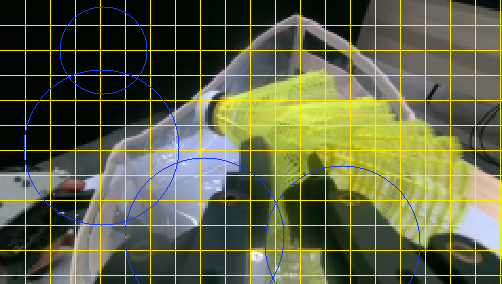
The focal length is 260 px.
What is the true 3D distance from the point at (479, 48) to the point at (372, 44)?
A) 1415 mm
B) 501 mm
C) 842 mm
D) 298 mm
B)
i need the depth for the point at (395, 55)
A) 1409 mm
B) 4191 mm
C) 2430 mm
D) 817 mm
A)
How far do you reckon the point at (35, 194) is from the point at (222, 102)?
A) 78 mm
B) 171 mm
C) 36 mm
B)
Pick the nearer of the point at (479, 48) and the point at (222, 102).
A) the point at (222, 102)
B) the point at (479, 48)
A)
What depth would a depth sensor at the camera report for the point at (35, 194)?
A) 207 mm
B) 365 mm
A)
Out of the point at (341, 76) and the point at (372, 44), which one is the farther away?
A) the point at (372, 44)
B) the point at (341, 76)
A)
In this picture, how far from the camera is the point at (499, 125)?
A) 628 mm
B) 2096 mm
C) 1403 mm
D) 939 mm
C)
